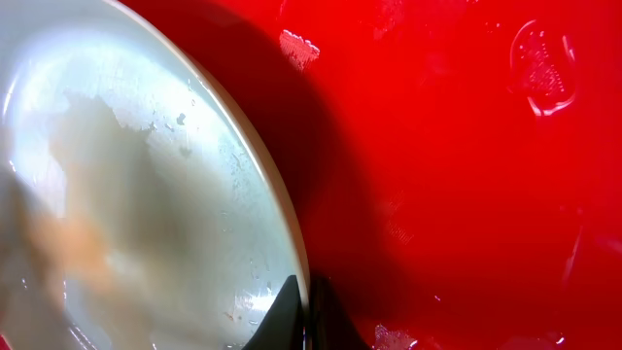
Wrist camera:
Pixel 468,314 has a depth from the camera of 3.2 inches.
The z-distance from the camera to pixel 251,154 is 3.3 inches.
Between pixel 178,242 and pixel 392,34, the one closer to the camera is pixel 392,34.
The direct distance between pixel 313,243 and pixel 251,154 works out to 1.2 inches.
